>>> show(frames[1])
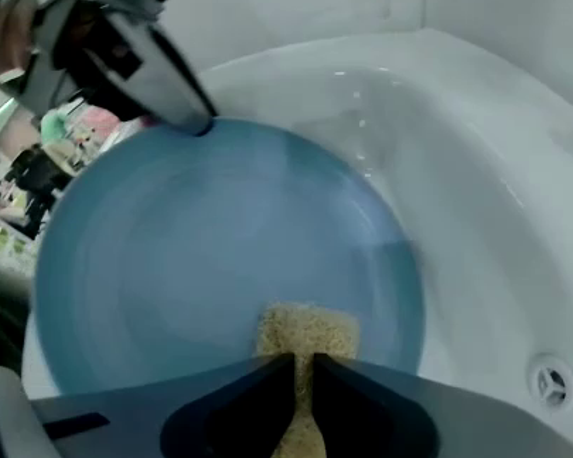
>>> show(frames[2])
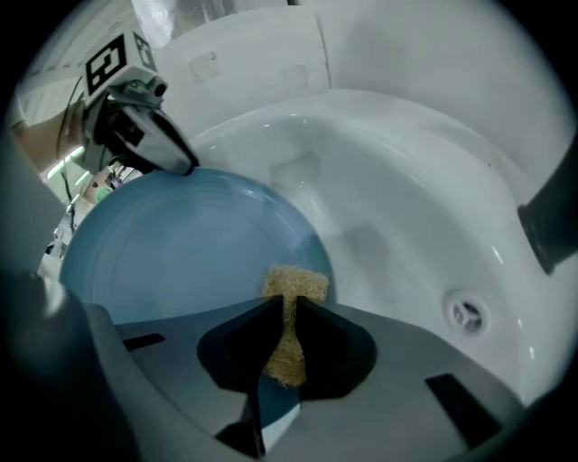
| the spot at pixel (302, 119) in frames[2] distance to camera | 0.140m. |
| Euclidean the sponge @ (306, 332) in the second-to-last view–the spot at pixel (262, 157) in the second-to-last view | 0.128m. |
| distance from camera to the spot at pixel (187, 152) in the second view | 0.127m. |
